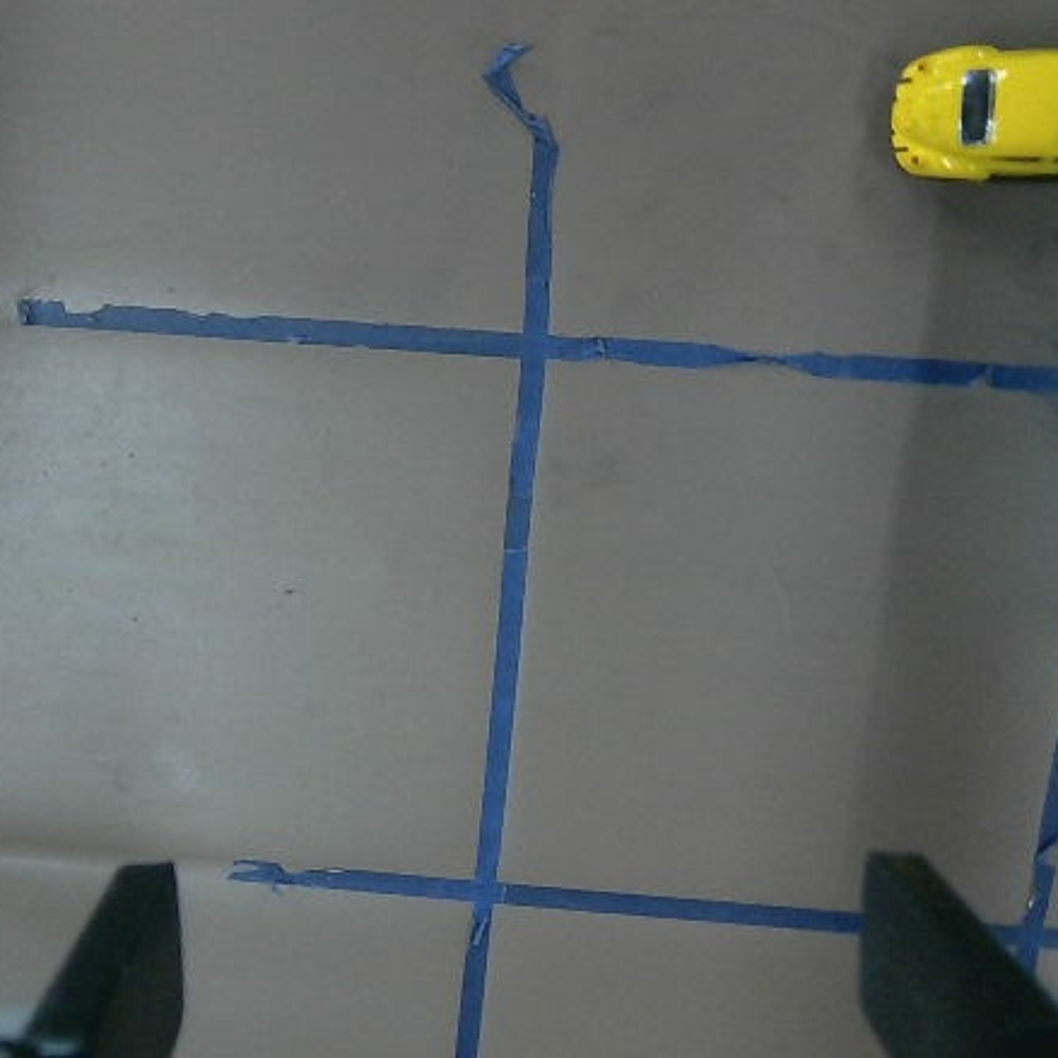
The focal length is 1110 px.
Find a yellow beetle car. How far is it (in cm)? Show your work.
Location: (982, 112)
Endpoints: (1043, 51), (1043, 174)
Size in the image = 174 − 51 = 123 px
Actual size ≈ 4.2 cm
Distance from the camera = focal length × actual size / size in the image = 1110 × 4.2 / 123 = 37.9 cm
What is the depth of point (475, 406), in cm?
45.2
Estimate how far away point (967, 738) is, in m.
0.469
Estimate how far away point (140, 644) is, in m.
0.479
